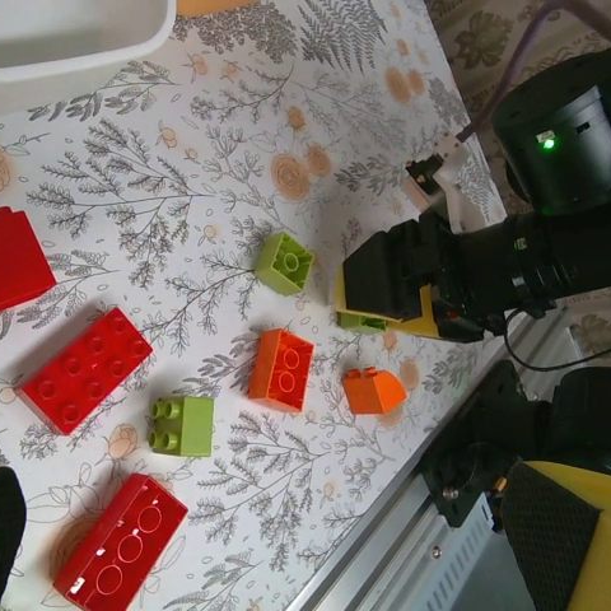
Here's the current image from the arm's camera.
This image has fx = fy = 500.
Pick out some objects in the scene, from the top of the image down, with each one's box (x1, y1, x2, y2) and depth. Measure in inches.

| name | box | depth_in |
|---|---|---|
| green toy brick | [255, 232, 314, 295] | 13.5 |
| red toy brick | [18, 308, 151, 435] | 9.5 |
| orange toy brick | [248, 328, 314, 412] | 12.6 |
| orange toy brick | [342, 368, 407, 415] | 14.5 |
| green toy brick | [149, 397, 214, 457] | 10.3 |
| red toy brick | [53, 474, 187, 611] | 9.2 |

